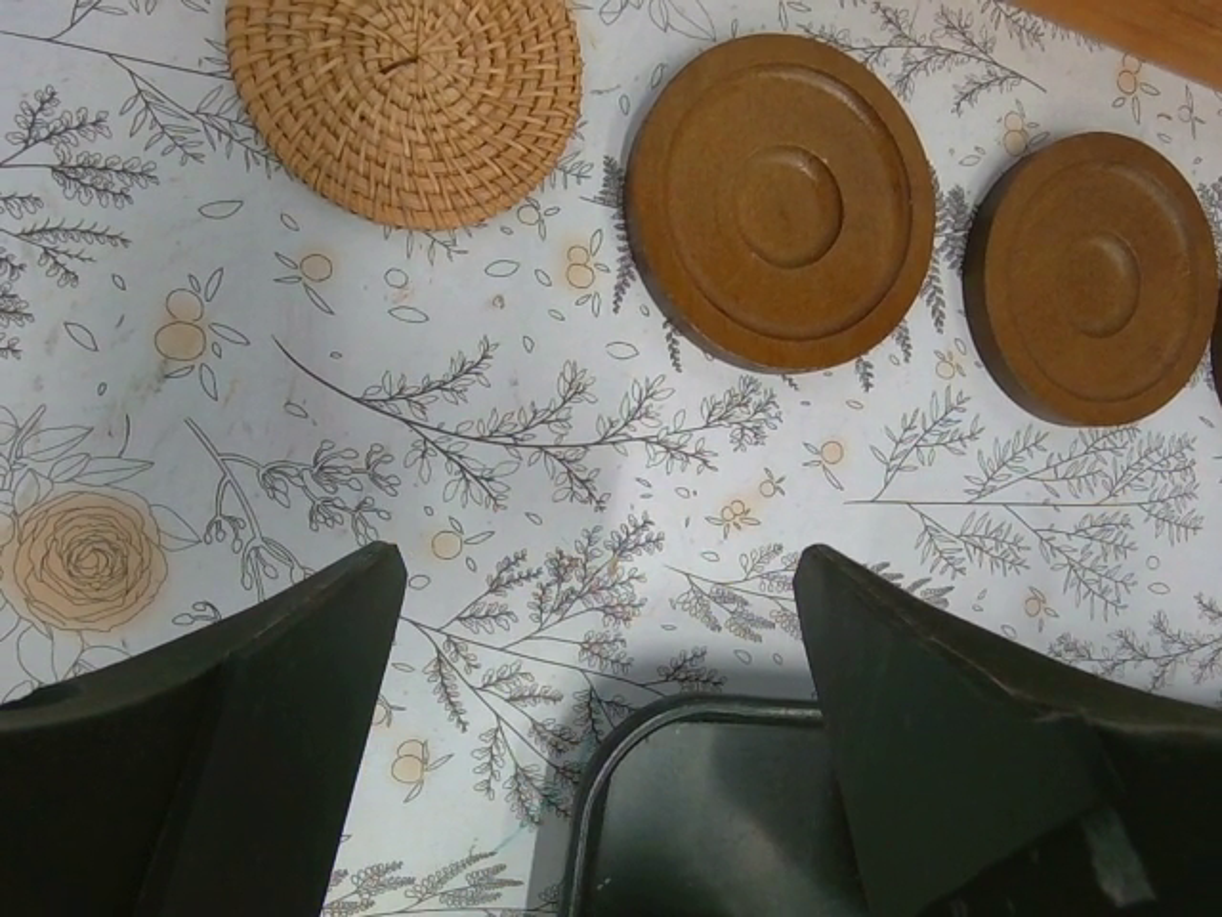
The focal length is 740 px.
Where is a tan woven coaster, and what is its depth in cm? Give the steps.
Location: (422, 113)
Opposite edges: (252, 114), (577, 114)
Size in pixels = 577 − 252 = 325 px
Actual size ≈ 9.2 cm
Distance from the camera = focal length × actual size ÷ size in pixels = 740 × 9.2 ÷ 325 = 20.9 cm
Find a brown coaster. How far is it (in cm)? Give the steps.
Location: (1093, 268)
Opposite edges: (1091, 134), (1091, 425)
Size in pixels = 425 − 134 = 291 px
Actual size ≈ 10.7 cm
Distance from the camera = focal length × actual size ÷ size in pixels = 740 × 10.7 ÷ 291 = 27.2 cm
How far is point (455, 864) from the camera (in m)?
0.230
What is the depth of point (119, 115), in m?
0.199
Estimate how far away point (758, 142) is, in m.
0.240
